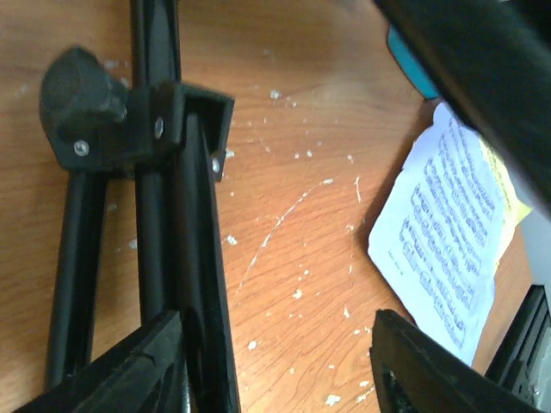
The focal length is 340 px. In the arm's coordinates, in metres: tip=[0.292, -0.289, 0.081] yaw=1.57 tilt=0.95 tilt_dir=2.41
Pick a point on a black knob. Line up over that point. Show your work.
Black knob: at (83, 99)
Where the gripper would land: (166, 313)
Error right in the picture: about -0.050 m
Error up in the picture: about 0.065 m
Picture right, in the arm's axes = (cos(yaw), sin(yaw)) = (cos(1.57), sin(1.57)) = (0.001, 1.000)
Picture up, in the arm's axes = (-sin(yaw), cos(yaw)) = (-1.000, 0.001)
Move = error right * picture right + error up * picture up = -0.050 * (0.001, 1.000) + 0.065 * (-1.000, 0.001) = (-0.065, -0.050) m
Goal = tip + move = (0.292, -0.289) + (-0.065, -0.050) = (0.227, -0.339) m
Length of the move = sqrt((-0.065)^2 + (-0.050)^2) = 0.082 m
Already lined up (within 0.02 m)? 0.082 >= 0.02, so no
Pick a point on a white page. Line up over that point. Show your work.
White page: at (435, 234)
Where the gripper would land: (166, 313)
Error right in the picture: about 0.264 m
Error up in the picture: about 0.057 m
Picture right, in the arm's axes = (cos(yaw), sin(yaw)) = (cos(1.57), sin(1.57)) = (0.001, 1.000)
Picture up, in the arm's axes = (-sin(yaw), cos(yaw)) = (-1.000, 0.001)
Move = error right * picture right + error up * picture up = 0.264 * (0.001, 1.000) + 0.057 * (-1.000, 0.001) = (-0.057, 0.264) m
Goal = tip + move = (0.292, -0.289) + (-0.057, 0.264) = (0.235, -0.025) m
Length of the move = sqrt((-0.057)^2 + 0.264^2) = 0.270 m
Already lined up (within 0.02 m)? 0.270 >= 0.02, so no
